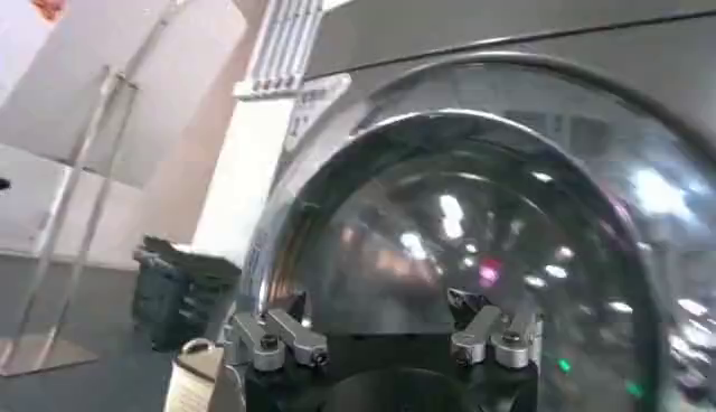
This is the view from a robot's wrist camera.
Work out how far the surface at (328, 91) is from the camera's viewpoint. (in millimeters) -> 481 mm
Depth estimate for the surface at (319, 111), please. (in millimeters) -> 480 mm
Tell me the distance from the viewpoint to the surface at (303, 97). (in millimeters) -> 508 mm
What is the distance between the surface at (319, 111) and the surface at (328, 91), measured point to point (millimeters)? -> 29 mm
